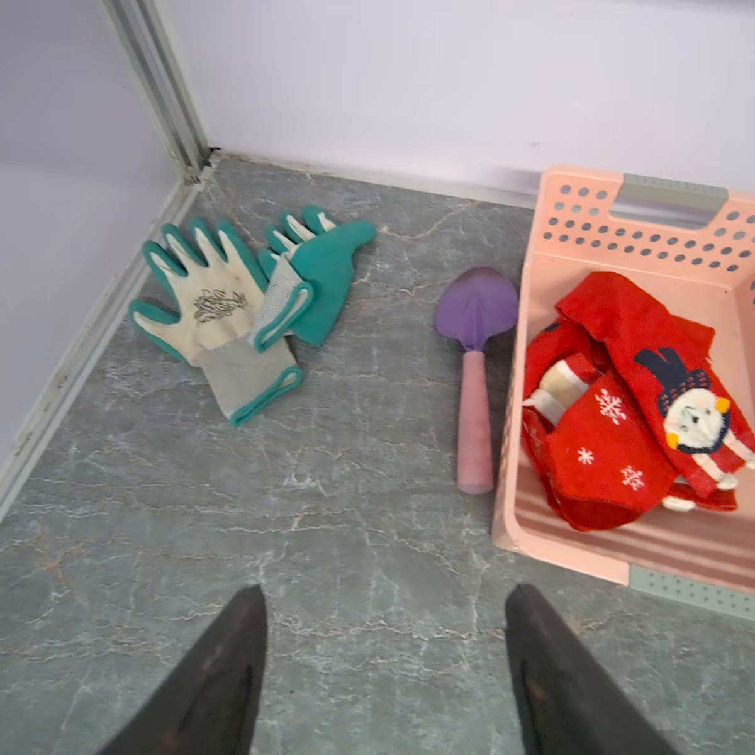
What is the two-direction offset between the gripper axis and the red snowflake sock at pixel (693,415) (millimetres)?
Right by 234 mm and down by 80 mm.
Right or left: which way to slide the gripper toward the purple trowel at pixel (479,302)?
Right.
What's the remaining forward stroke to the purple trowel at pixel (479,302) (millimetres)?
~291 mm.
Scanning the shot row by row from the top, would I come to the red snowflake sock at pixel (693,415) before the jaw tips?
Yes.
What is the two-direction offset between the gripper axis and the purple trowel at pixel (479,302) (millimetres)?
Right by 89 mm and down by 27 mm.
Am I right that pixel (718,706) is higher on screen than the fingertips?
No.
